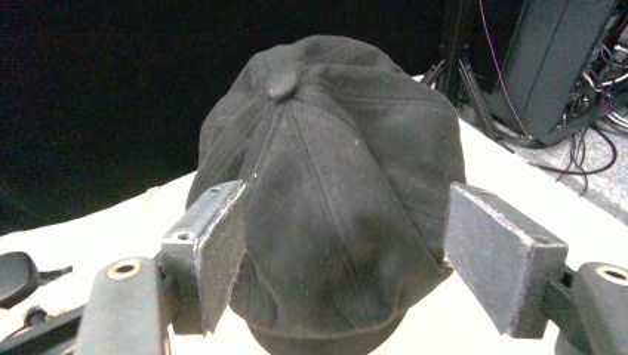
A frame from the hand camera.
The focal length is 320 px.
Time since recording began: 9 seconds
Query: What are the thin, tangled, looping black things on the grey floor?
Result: They are cables.
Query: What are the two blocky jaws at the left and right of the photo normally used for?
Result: They are used for gripping and holding objects.
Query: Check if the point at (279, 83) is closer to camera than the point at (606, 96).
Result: yes
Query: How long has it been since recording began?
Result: 9 seconds
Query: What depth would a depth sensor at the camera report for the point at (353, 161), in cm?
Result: 16.8 cm
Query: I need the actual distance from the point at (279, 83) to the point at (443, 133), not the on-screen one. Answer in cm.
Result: 11.5 cm
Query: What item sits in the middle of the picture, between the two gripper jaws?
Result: A baseball cap
